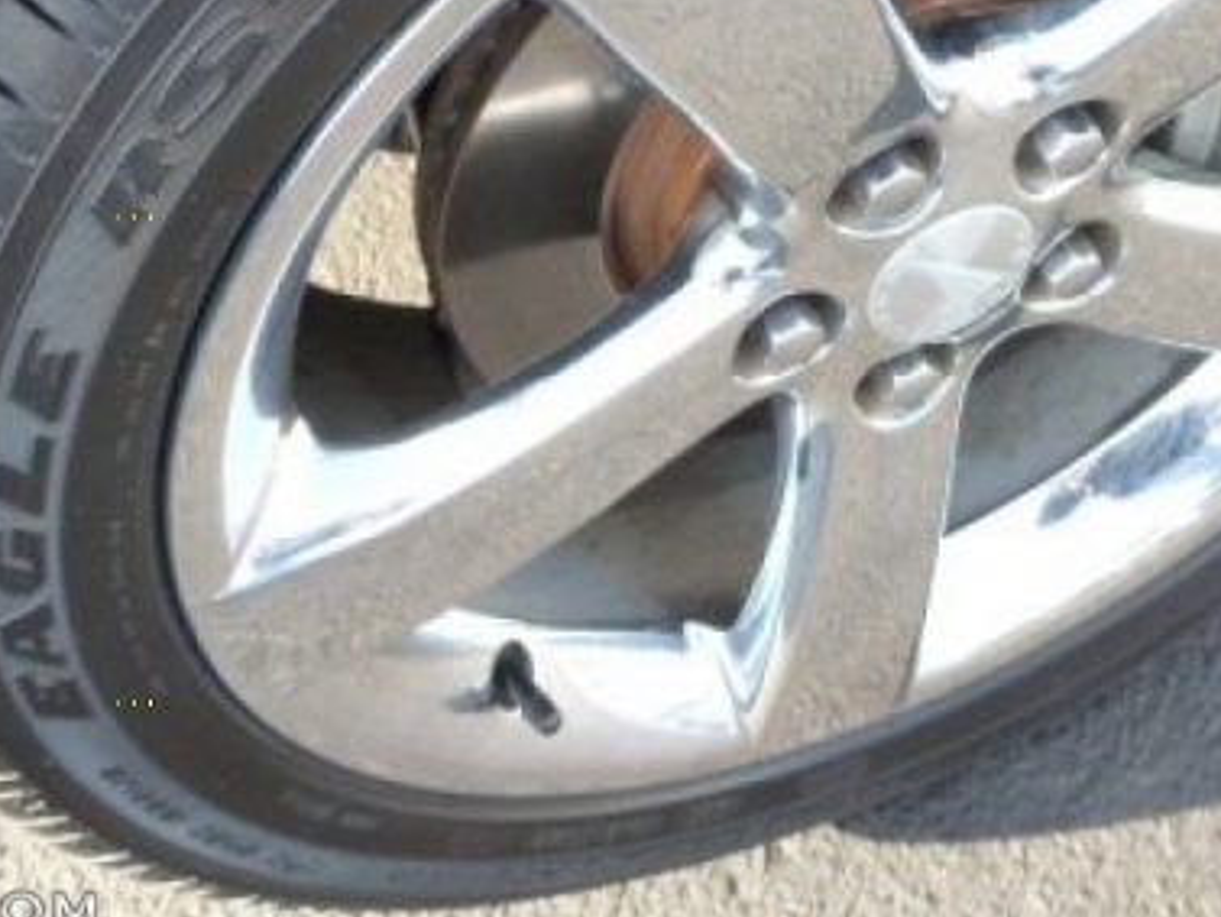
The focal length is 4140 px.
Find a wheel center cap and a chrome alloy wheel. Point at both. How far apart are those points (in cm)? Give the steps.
Wheel center cap: pixel (950, 273), depth ≈ 126.7 cm
Chrome alloy wheel: pixel (931, 225), depth ≈ 124.9 cm
Offset in the image plane ≈ 1.7 cm
Depth offset = 126.7 - 124.9 = 1.8 cm
Straight-line distance = √(offset in the image plane² + depth offset²) = √(1.7² + 1.8²) = 2.5 cm
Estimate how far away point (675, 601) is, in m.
1.41
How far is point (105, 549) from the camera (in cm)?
120.1
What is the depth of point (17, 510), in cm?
118.1
